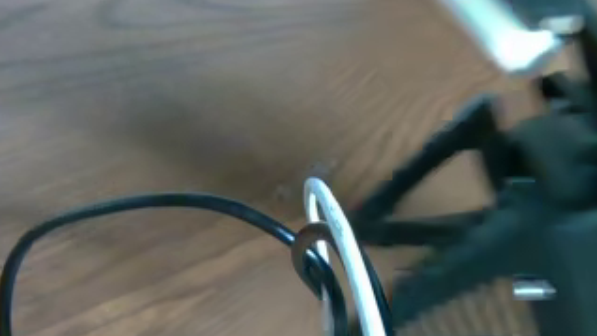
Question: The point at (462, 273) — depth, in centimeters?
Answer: The depth is 15.5 centimeters.

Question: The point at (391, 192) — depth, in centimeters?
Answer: The depth is 24.5 centimeters.

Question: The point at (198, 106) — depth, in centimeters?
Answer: The depth is 55.4 centimeters.

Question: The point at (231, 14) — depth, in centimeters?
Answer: The depth is 65.7 centimeters.

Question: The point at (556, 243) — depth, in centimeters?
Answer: The depth is 14.1 centimeters.

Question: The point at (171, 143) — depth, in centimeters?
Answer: The depth is 51.6 centimeters.

